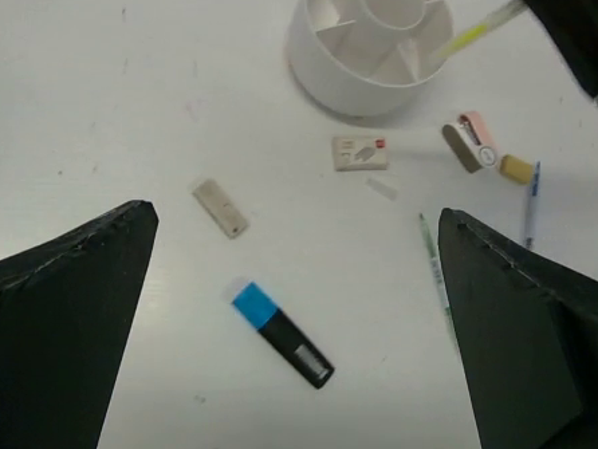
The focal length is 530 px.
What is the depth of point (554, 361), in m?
0.077
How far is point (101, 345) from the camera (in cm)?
11.6
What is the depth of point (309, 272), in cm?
48.0
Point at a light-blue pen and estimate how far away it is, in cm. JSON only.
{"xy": [531, 205], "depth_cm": 57.5}
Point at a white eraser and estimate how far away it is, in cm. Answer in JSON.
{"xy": [362, 152], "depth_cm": 51.9}
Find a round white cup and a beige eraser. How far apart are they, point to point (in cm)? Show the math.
Round white cup: at (329, 81), depth ≈ 47.8 cm
Beige eraser: at (220, 208), depth ≈ 46.5 cm
Difference in the image plane ≈ 14.9 cm
Depth difference = 47.8 - 46.5 = 1.3 cm
Distance = sqrt(difference in the image plane^2 + depth difference^2) = sqrt(14.9^2 + 1.3^2) = 15.0 cm
